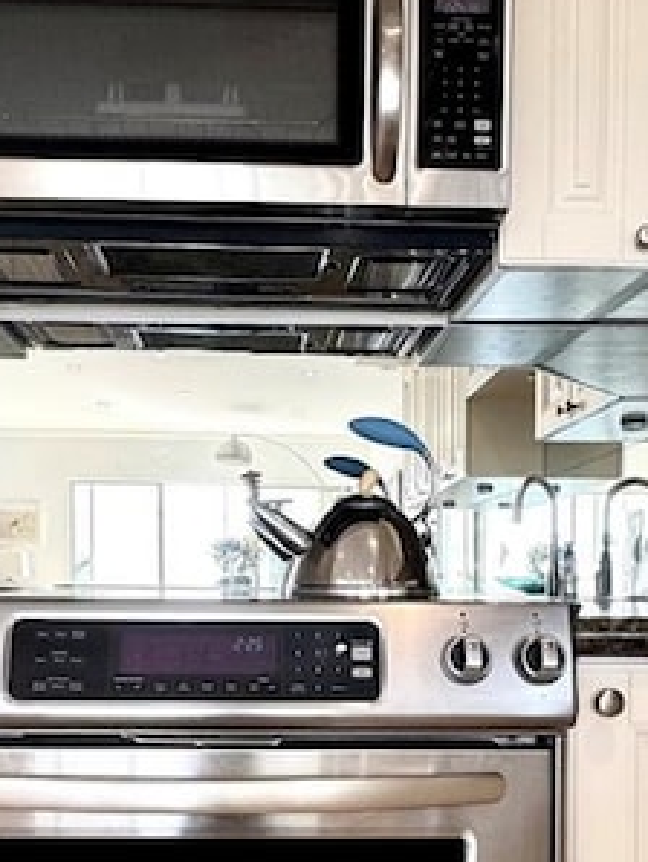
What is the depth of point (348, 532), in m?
1.540
